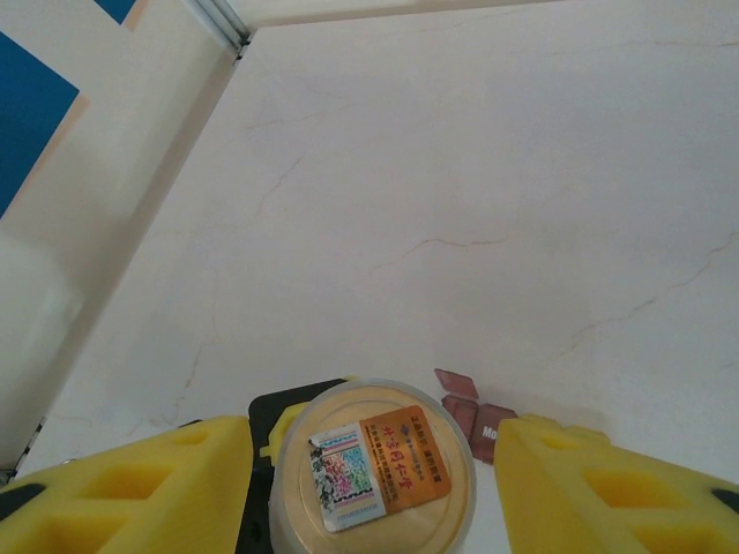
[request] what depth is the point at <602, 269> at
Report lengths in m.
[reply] 0.353 m
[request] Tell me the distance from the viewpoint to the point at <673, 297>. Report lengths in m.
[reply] 0.325 m
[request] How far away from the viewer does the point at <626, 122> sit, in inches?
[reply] 15.3 in
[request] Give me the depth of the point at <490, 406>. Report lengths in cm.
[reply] 32.7 cm
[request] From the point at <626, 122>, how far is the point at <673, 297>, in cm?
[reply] 16.2 cm
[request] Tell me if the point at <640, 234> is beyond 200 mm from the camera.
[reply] Yep
